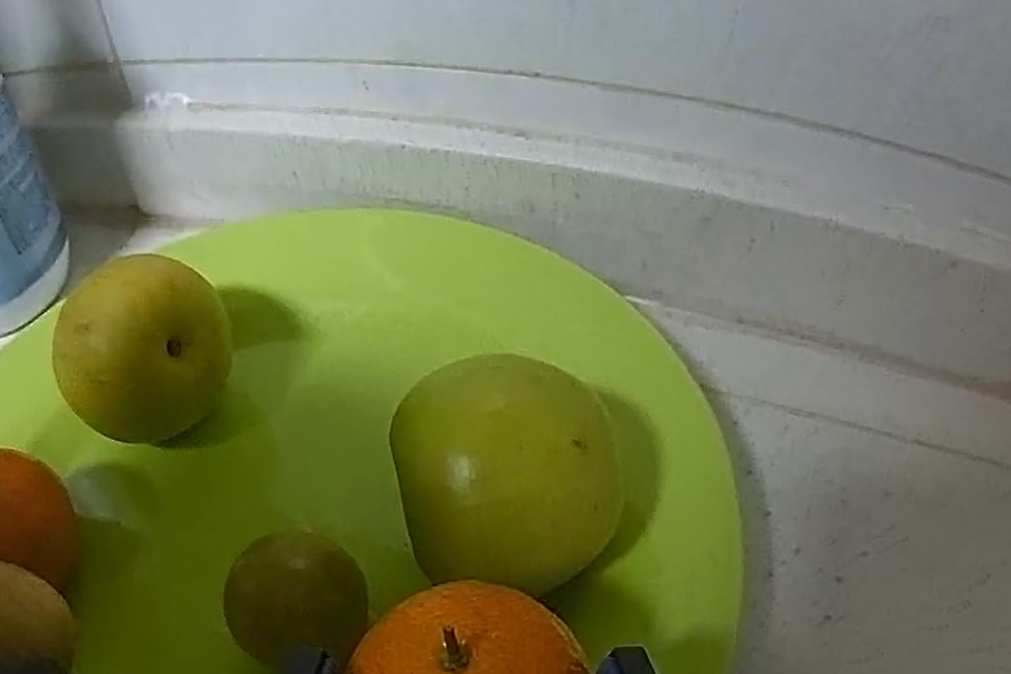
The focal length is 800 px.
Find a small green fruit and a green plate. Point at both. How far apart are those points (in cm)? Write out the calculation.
Small green fruit: pixel (502, 446), depth ≈ 14.6 cm
Green plate: pixel (342, 306), depth ≈ 23.1 cm
Offset across the image ≈ 6.0 cm
Depth offset = 23.1 - 14.6 = 8.5 cm
Distance = √(offset across the image² + depth offset²) = √(6.0² + 8.5²) = 10.4 cm
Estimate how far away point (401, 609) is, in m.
0.121
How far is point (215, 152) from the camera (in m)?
0.255
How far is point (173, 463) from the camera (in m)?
0.207
